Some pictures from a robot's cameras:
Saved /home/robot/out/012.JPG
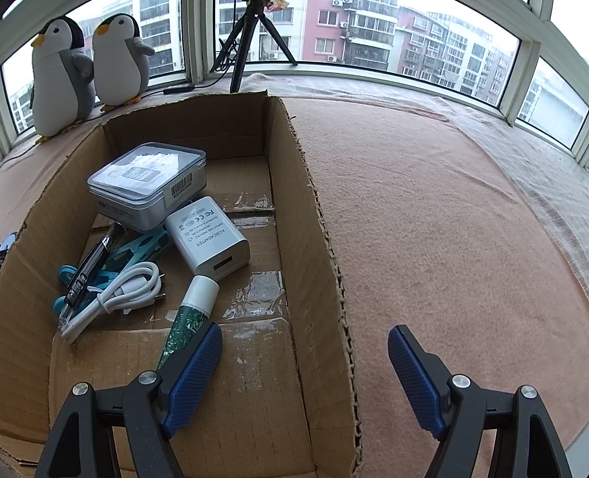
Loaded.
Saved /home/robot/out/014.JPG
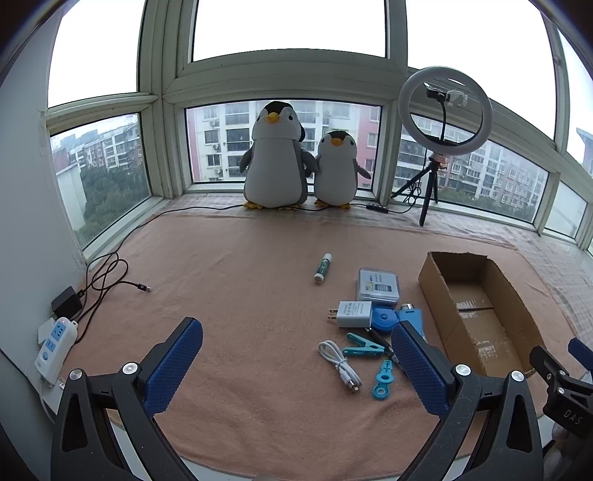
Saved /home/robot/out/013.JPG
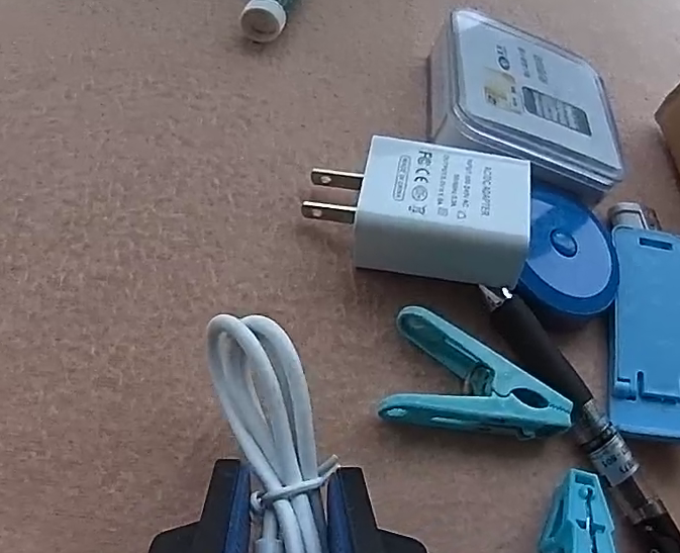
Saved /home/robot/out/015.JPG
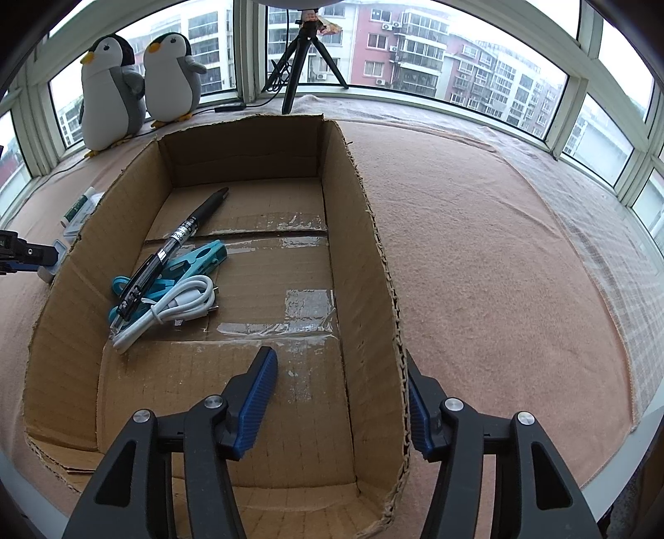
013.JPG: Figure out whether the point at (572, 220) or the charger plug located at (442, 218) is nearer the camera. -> The charger plug located at (442, 218).
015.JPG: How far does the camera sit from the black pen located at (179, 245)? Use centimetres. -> Approximately 15.2 cm.
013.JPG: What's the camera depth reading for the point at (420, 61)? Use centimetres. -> Approximately 23.6 cm.
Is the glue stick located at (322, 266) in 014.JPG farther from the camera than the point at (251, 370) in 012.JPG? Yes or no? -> Yes.
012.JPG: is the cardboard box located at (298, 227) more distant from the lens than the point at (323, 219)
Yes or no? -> Yes.
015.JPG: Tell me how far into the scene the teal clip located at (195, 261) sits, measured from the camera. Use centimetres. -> Approximately 14.9 cm.
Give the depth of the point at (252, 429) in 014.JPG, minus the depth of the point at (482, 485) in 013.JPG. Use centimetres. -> 3.2 cm.
